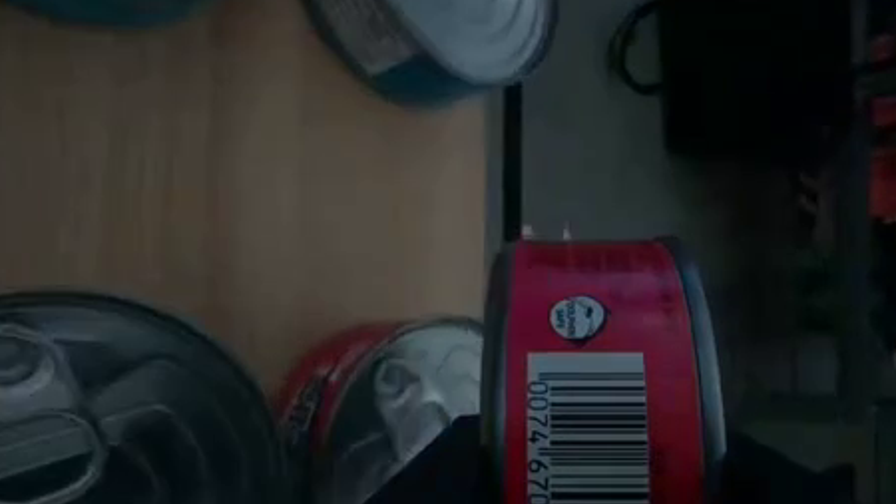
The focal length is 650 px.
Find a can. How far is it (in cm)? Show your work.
Location: (602, 417)
Opposite edges: (496, 460), (721, 460)
Size in the image = 721 − 496 = 225 px
Physical size ≈ 3.0 cm
Depth = focal length × physical size / size in the image = 650 × 3.0 / 225 = 8.7 cm
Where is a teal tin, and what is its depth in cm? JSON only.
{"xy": [106, 2], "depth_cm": 13.2}
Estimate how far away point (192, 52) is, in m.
0.16
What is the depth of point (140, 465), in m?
0.12
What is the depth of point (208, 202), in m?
0.16
